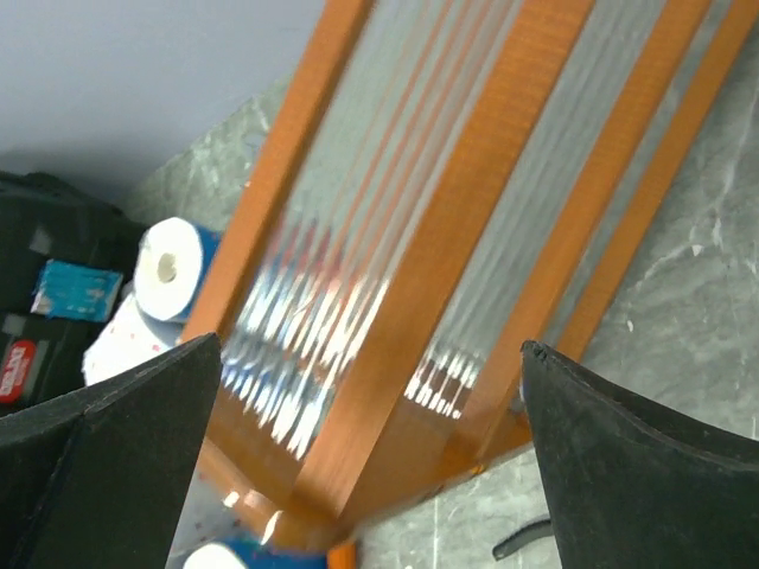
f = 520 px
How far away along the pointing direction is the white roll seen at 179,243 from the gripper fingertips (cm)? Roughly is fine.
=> About 29 cm, forward only.
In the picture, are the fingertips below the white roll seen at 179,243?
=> Yes.
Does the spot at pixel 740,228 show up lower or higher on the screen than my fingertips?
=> In the 2D image, the spot at pixel 740,228 appears higher than the fingertips.
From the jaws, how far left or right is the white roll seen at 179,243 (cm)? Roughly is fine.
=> Roughly 21 cm left.
